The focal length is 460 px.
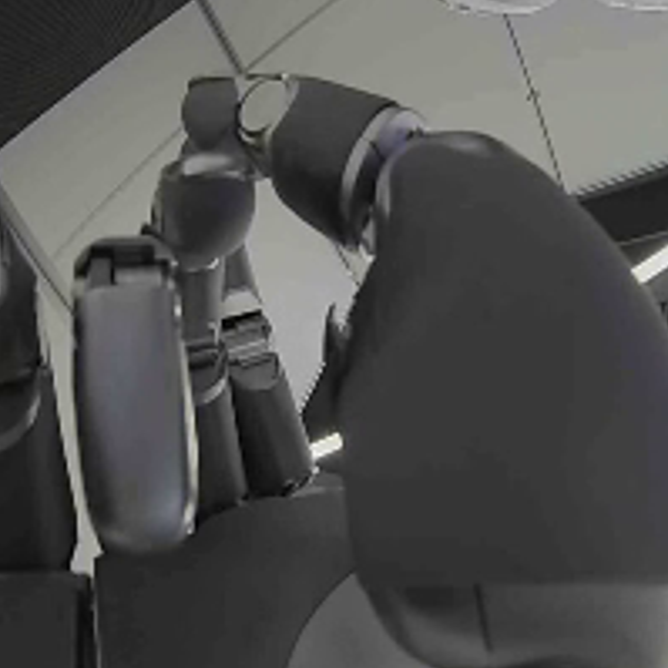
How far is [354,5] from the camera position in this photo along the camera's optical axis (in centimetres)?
138.5

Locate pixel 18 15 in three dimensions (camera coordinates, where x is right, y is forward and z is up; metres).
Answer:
(-0.330, 0.345, 0.250)

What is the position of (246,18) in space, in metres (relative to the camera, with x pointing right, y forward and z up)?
(-0.333, 1.497, 0.942)

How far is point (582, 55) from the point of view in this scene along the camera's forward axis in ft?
3.725

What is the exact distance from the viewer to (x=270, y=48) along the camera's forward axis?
5.017 ft

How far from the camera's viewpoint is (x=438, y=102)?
1.448 metres

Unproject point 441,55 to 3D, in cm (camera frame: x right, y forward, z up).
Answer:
(37.1, 137.4, 74.5)

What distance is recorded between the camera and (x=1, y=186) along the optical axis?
106.4cm

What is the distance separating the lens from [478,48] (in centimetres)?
131.8

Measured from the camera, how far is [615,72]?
3.647 feet

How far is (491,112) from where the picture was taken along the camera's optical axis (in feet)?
4.641

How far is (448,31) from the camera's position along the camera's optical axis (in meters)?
1.329
